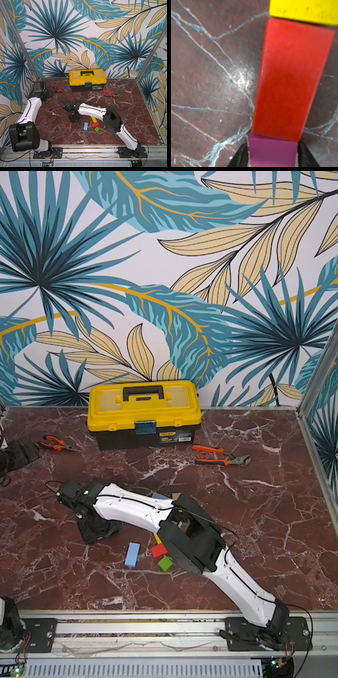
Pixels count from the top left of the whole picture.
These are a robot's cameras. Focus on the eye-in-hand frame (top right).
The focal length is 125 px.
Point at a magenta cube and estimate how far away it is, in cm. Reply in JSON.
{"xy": [272, 157], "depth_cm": 8.1}
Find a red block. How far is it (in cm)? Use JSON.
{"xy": [291, 80], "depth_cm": 6.1}
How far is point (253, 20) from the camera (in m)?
0.067
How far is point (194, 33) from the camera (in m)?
0.072
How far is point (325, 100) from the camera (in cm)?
8.0
